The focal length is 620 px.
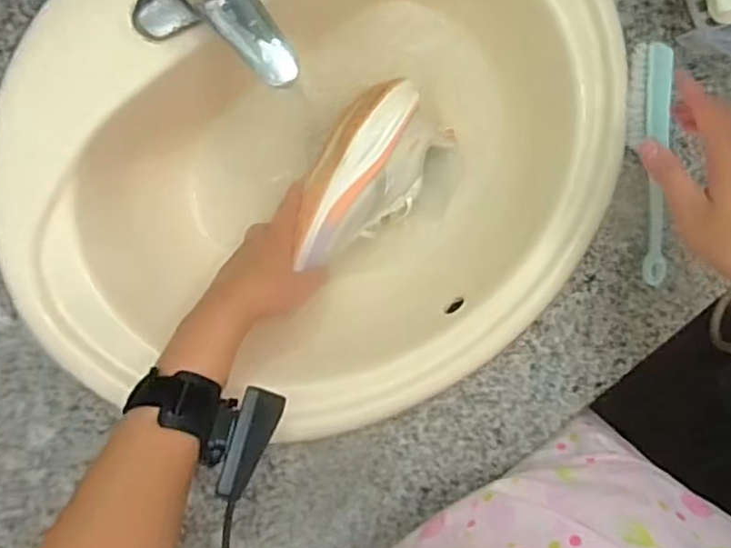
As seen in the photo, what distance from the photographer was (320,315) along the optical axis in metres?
0.604

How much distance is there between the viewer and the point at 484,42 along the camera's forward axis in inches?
21.88

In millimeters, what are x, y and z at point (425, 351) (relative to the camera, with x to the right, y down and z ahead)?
(56, 65, 562)

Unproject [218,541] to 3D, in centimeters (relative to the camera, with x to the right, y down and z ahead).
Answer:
(-11.5, 21.4, 56.8)

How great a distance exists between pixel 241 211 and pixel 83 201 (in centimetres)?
15.6

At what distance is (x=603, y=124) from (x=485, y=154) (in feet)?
0.418

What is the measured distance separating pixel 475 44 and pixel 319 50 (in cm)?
15.2

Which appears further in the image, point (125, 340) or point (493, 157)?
point (493, 157)

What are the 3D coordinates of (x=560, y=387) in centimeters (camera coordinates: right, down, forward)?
(17.5, 9.8, 55.4)

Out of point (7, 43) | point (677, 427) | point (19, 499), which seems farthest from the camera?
point (677, 427)

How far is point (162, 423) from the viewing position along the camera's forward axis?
40.9cm

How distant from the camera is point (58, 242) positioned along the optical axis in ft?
1.685

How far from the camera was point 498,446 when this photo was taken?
22.12 inches

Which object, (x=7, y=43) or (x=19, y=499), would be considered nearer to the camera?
(x=7, y=43)

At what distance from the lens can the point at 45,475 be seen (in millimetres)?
552

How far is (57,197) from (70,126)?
56 millimetres

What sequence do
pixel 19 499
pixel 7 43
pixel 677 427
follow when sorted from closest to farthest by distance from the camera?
pixel 7 43 → pixel 19 499 → pixel 677 427

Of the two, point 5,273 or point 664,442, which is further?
point 664,442

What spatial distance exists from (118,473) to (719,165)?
15.13 inches

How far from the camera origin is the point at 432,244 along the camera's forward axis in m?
0.605

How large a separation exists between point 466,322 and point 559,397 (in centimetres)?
10.6

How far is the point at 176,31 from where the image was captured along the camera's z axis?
1.586 ft

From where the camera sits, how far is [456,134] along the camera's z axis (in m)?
0.617
